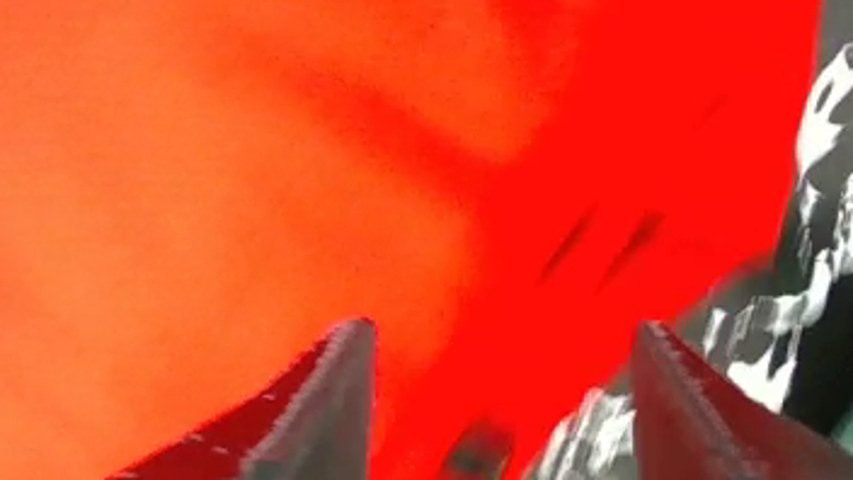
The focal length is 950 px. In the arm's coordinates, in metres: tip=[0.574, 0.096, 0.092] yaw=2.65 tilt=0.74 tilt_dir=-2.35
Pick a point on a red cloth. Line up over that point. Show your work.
Red cloth: at (202, 8)
Where the gripper would land: (431, 262)
Offset right in the image ≈ -0.045 m
Offset up in the image ≈ 0.055 m
Image right, in the arm's axes = (cos(yaw), sin(yaw)) = (cos(2.65), sin(2.65)) = (-0.882, 0.472)
Image up, in the arm's axes = (-sin(yaw), cos(yaw)) = (-0.472, -0.882)
Move = offset right × image right + offset up × image up = -0.045 × (-0.882, 0.472) + 0.055 × (-0.472, -0.882) = (0.014, -0.070) m
New position = tip + move = (0.574, 0.096) + (0.014, -0.070) = (0.588, 0.026) m
Distance to move = √(0.014² + (-0.070)²) = 0.071 m
Lined up to begin with (within 0.02 m)? 0.071 ≥ 0.02, so no
